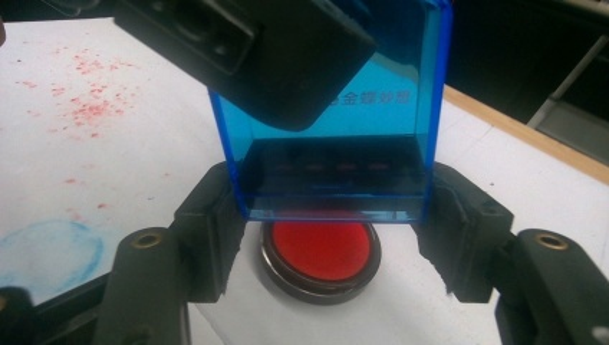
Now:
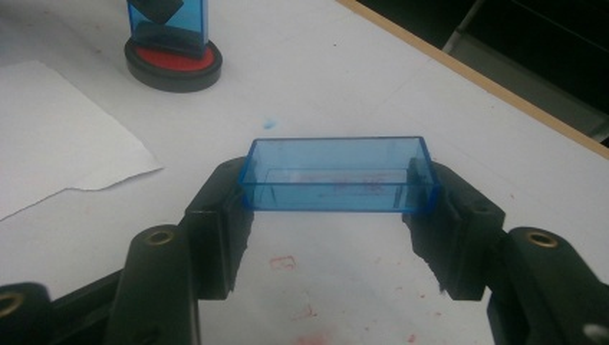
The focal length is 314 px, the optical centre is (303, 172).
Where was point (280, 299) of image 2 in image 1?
out of view
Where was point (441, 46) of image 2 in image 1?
[526, 115]
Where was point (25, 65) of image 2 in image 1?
hidden
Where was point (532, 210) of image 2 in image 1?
out of view
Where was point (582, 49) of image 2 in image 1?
out of view
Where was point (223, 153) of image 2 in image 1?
out of view
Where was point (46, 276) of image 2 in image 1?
out of view
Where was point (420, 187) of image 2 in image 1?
on the gripper
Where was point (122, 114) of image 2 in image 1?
out of view
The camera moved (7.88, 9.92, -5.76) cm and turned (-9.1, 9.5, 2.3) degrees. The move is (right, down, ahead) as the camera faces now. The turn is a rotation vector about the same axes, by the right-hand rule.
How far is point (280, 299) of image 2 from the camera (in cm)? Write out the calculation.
Match in image 1: out of view, so can't triangulate
Estimated depth ≈ 15.1 cm
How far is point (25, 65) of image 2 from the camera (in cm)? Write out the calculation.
Match in image 1: hidden, so can't triangulate
Estimated depth ≈ 20.1 cm
